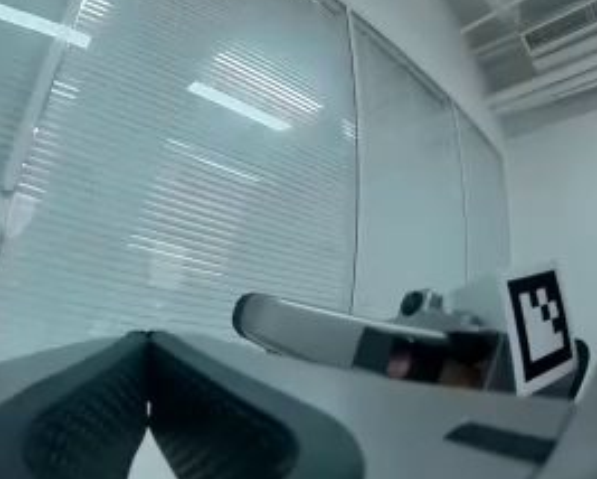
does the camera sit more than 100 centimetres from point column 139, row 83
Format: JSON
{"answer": false}
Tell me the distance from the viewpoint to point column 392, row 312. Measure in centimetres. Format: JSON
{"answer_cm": 140.5}
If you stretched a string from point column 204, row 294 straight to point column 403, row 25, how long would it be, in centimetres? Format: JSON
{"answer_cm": 187.2}
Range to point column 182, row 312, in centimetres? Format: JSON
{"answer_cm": 78.0}
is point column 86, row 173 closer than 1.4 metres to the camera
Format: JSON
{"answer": true}
